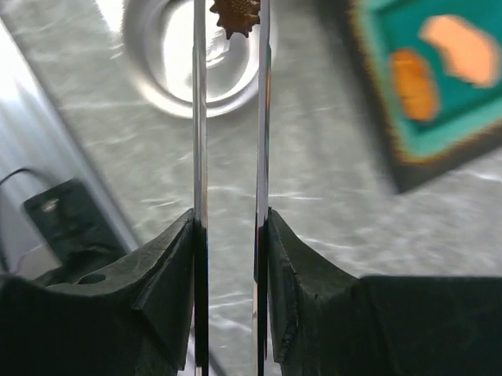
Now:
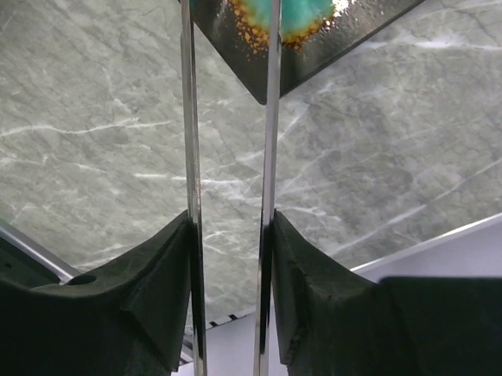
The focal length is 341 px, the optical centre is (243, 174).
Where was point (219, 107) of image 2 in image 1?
[355, 194]
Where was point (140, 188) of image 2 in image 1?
hidden
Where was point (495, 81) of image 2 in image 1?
out of view
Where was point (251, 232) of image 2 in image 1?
hidden
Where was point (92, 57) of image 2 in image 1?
[289, 150]
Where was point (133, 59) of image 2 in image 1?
[314, 156]
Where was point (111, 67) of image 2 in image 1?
[298, 158]
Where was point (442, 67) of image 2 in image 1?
[487, 189]
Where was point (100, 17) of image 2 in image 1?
[305, 129]
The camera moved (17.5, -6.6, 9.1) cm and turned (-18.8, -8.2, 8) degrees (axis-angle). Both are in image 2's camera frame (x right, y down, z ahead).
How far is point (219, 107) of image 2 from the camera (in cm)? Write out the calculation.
Same point in image 1: (355, 194)
Lens distortion: small
Without the rotation = (355, 194) rotated by (18.8, 8.2, -8) degrees = (413, 56)
Shift in x = 413 − 219 = 194 px
Pixels from centre = 413 − 243 = 170 px
Depth = (focal length × move right − pixels from centre × move ahead) / shift = (341 × 17.5 − 170 × 9.1) / 194 = (5967.5 − 1547) / 194 = 4420.5 / 194 = 22.8 cm
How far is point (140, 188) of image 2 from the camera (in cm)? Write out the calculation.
Same point in image 1: hidden, so can't triangulate
Depth ≈ 27.1 cm
